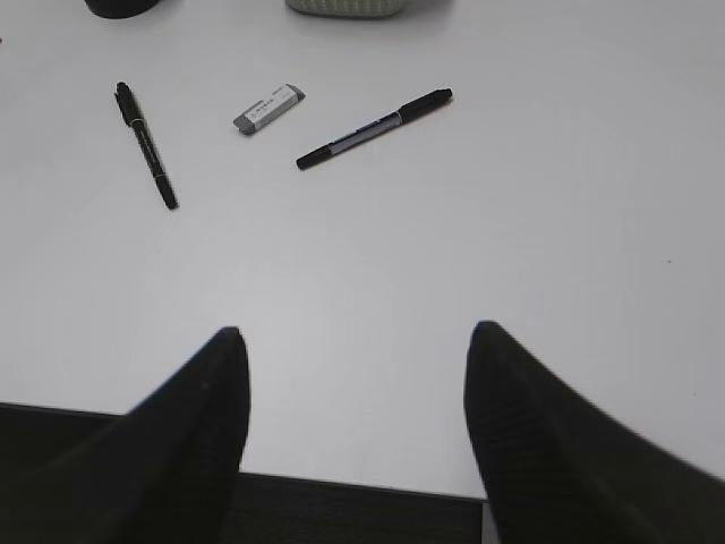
### distance left right from fingers to the eraser (centimetres)? Answer in JSON. Count right as positive.
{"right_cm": -6.4}

### Forward gap along the gripper's pointing direction between gripper tips and the eraser (centimetres)? Answer in JSON.
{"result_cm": 35.2}

